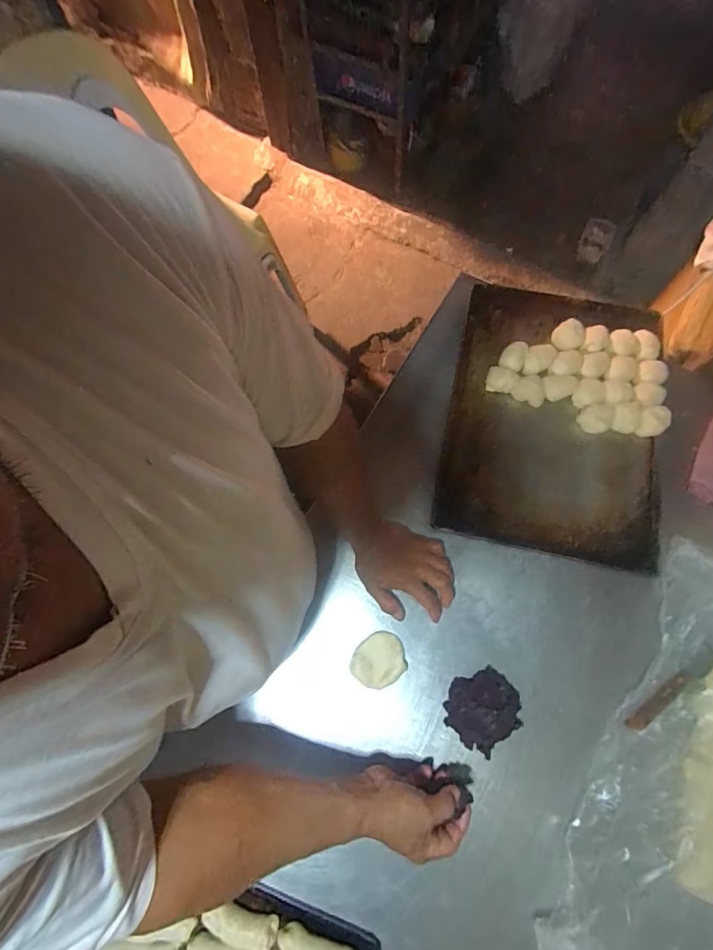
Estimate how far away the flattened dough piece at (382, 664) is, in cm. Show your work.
Edge pixels: (358, 682), (400, 640)
Real size ≈ 8.2 cm
Apparent size = √((400 − 358)² + (682 − 640)²) = 59 px
Focal length ≈ 430 px
Distance from the camera = focal length × real size ÷ apparent size = 430 × 8.2 ÷ 59 = 59.8 cm
